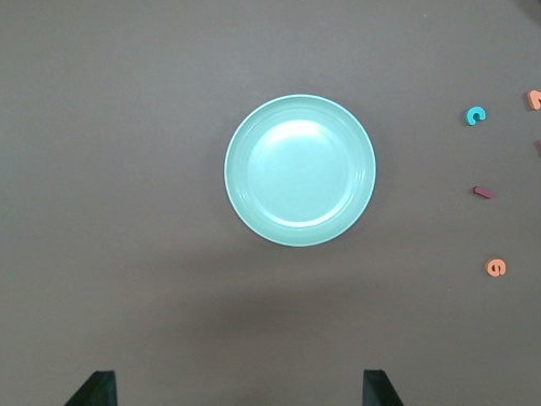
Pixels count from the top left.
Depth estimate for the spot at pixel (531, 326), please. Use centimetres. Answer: 59.7 cm.
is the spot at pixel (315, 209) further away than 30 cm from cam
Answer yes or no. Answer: Yes.
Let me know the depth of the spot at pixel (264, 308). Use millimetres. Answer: 592 mm.
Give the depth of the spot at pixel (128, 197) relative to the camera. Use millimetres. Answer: 575 mm.
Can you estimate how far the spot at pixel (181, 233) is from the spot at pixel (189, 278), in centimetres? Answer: 6.6 cm.
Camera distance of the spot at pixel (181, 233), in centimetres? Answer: 58.0 cm.
